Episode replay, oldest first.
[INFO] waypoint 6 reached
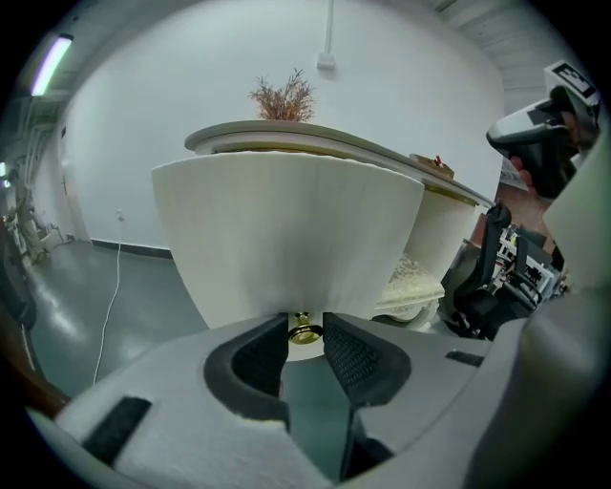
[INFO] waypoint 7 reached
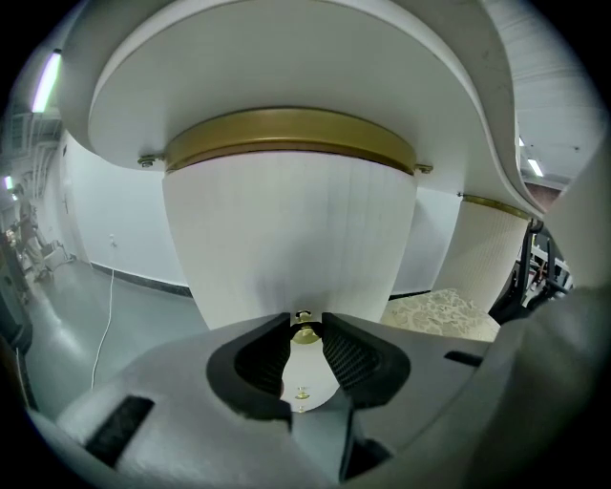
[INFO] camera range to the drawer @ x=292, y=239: 3.3 inches
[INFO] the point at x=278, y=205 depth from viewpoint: 3.0 inches
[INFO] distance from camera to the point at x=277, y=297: 3.8 inches
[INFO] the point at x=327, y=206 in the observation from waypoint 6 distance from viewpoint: 3.1 inches
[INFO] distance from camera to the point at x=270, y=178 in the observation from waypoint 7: 2.8 inches
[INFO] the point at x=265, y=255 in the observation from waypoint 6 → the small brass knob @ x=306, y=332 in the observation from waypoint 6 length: 2.5 inches
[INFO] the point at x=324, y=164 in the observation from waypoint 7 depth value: 2.8 inches
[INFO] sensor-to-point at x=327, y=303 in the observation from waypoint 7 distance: 4.1 inches
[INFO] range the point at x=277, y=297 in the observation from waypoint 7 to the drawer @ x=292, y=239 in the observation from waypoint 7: 1.8 inches
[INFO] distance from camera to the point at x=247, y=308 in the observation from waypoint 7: 3.9 inches
